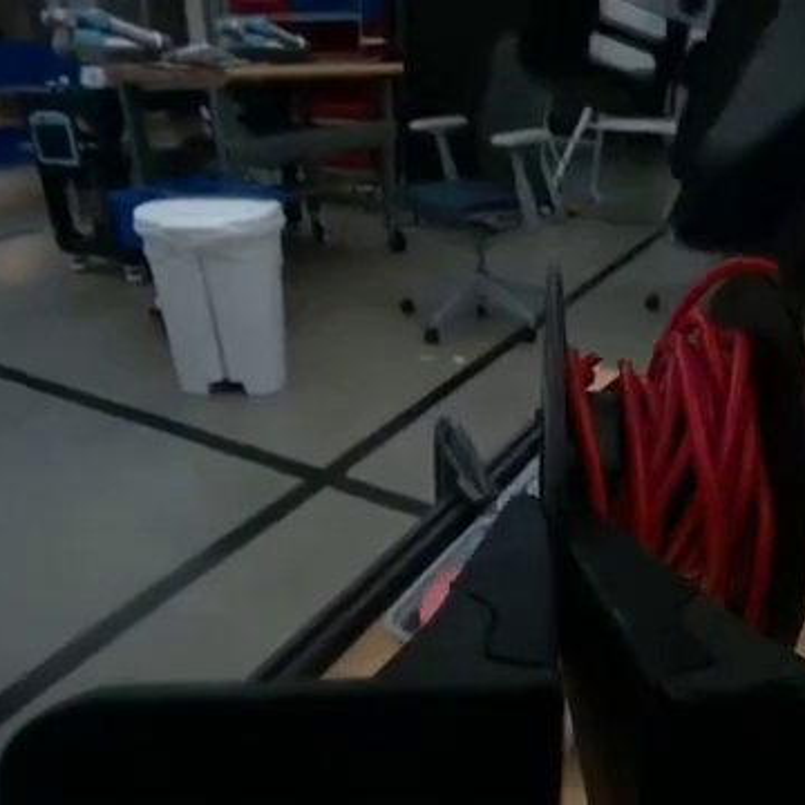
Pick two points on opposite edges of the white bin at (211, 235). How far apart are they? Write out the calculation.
Actual span ≈ 37.9 cm
Edge pixels: (158, 297), (279, 295)
Span in the image = √((279 - 158)² + (297 - 295)²) = 121 px
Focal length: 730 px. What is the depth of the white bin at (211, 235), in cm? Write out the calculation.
Distance = focal length · actual span / span in the image = 730 · 37.9 / 121 = 228.7 cm
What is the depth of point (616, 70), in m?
0.168
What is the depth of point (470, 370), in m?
2.677
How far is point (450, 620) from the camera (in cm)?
6.8
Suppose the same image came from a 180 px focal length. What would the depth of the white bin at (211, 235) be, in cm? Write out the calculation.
Distance = focal length · actual span / span in the image = 180 · 37.9 / 121 = 56.4 cm
